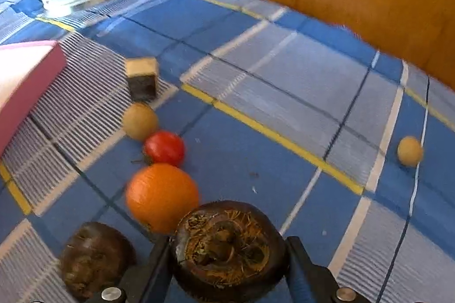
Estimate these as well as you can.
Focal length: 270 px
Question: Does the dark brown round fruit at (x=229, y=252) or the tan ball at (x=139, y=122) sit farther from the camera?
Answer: tan ball

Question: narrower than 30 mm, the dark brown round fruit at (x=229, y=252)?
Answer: no

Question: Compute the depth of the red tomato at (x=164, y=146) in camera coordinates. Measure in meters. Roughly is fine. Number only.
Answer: 0.16

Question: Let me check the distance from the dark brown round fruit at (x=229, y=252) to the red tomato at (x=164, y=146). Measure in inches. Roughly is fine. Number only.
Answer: 3

